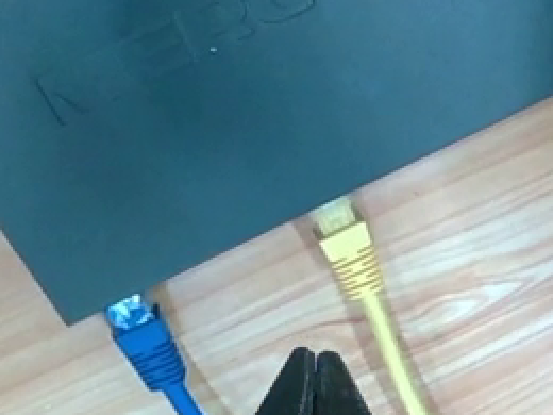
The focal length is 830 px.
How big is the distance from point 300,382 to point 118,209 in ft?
0.273

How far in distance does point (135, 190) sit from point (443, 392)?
12.7 cm

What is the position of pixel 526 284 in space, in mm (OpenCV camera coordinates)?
(77, 24, 250)

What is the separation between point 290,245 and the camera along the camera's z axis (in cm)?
23.2

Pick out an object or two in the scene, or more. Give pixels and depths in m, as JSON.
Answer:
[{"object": "yellow plug", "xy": [349, 254], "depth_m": 0.217}, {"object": "blue plug", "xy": [141, 339], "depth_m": 0.216}]

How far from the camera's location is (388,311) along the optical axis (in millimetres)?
246

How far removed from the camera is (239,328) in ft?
0.787

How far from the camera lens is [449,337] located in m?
0.253

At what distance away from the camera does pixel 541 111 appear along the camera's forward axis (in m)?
0.228

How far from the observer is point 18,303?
225 mm

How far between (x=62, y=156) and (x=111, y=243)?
0.023 metres

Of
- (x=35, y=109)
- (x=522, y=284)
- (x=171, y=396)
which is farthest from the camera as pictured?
(x=522, y=284)

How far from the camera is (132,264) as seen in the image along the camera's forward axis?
0.651ft

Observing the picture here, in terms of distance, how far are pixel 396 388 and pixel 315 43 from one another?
107 millimetres

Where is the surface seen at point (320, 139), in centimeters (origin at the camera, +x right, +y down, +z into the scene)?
(1.0, -1.5, 19.4)

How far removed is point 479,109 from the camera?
197mm

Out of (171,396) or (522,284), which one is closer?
(171,396)

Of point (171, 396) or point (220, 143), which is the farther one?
point (171, 396)
